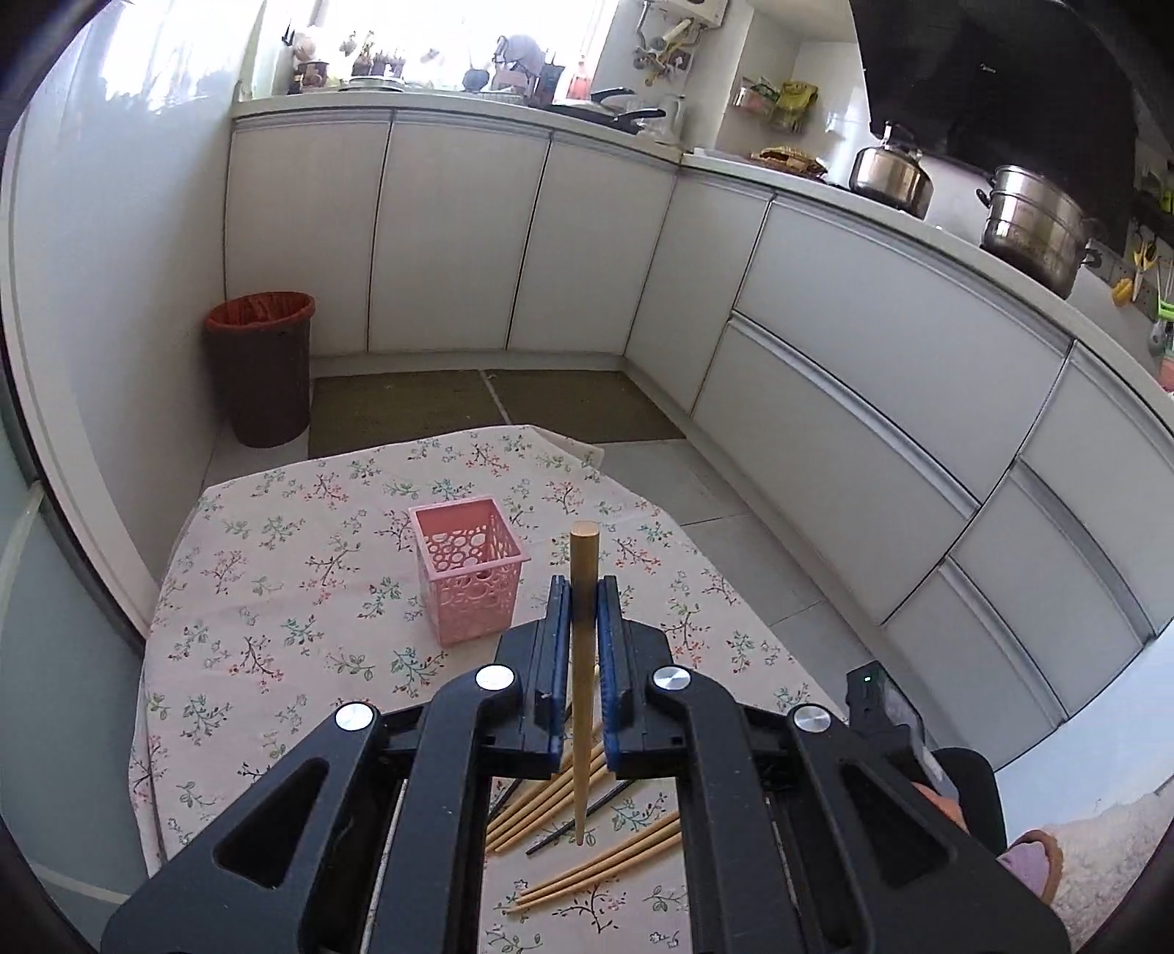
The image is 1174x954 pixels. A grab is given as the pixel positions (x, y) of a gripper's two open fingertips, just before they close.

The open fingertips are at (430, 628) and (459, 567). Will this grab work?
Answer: Yes

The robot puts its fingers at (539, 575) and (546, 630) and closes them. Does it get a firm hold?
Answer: No

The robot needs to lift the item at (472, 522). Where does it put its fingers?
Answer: [[420, 592], [526, 569]]

